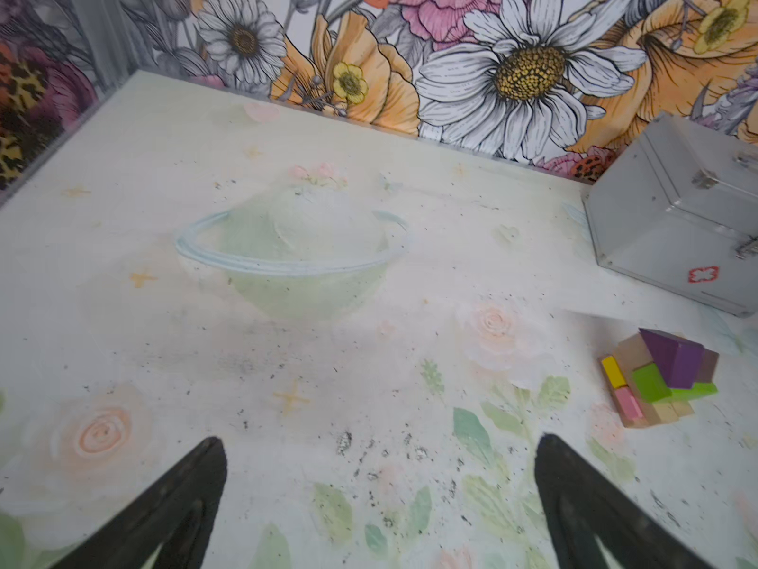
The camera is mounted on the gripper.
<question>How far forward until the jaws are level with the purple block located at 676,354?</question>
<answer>About 16.9 centimetres along the axis.</answer>
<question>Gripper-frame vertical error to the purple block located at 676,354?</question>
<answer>In the gripper frame, the vertical correction needed to align with the purple block located at 676,354 is 10.8 centimetres down.</answer>
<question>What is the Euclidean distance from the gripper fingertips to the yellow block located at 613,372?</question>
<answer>Estimated at 37.4 centimetres.</answer>
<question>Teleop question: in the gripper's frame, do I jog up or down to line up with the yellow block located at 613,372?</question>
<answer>In the tool frame, pointing straight at the yellow block located at 613,372 requires the gripper to move down.</answer>
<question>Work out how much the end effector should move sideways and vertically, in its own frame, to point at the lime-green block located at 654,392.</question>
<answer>The in-plane displacement from the gripper axis to the lime-green block located at 654,392 amounts to 26.5 centimetres right and 14.6 centimetres down.</answer>
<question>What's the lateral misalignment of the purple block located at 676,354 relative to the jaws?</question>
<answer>27.6 centimetres right to line up with the purple block located at 676,354.</answer>
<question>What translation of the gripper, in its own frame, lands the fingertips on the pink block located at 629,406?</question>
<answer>Using the gripper's own axes, the move from the fingertips to the pink block located at 629,406 is 26.2 centimetres right, 17.9 centimetres down and 17.7 centimetres forward.</answer>
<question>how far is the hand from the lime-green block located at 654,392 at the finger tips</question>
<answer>Roughly 34.4 centimetres.</answer>
